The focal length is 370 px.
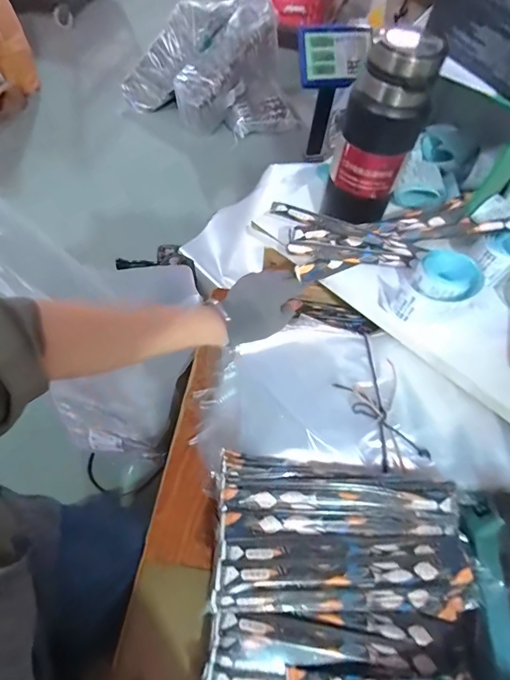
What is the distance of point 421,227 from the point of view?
0.463m

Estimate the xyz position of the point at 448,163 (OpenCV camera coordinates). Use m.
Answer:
(0.270, -0.246, 0.523)

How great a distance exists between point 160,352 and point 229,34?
5.248 ft

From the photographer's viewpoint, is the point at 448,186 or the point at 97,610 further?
the point at 448,186

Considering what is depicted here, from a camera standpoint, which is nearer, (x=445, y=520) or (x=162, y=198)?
(x=445, y=520)

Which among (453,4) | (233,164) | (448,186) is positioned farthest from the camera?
(233,164)

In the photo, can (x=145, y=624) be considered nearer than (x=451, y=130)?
Yes

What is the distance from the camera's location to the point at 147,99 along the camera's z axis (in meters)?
1.671

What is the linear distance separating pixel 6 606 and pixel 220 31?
1.834 m

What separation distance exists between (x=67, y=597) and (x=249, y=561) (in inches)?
9.28

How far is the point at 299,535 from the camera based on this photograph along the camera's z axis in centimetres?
35.5

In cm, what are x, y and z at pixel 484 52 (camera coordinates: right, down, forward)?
(24.0, -30.1, 39.2)

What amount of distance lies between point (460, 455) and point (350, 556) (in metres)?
0.174

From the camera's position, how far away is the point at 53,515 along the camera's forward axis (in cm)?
45.6

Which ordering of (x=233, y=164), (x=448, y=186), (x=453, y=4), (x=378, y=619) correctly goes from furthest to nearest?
(x=233, y=164) > (x=448, y=186) > (x=453, y=4) > (x=378, y=619)

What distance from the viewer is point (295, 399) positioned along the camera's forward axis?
42.0 cm

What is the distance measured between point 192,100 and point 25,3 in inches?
56.73

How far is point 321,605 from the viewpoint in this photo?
0.344 metres

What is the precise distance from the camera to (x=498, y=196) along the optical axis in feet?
1.658

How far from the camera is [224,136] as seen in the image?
1623mm

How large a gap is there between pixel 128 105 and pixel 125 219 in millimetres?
503

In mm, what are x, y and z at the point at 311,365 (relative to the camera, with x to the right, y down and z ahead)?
(66, 29, 437)

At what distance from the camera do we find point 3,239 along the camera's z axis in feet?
5.234
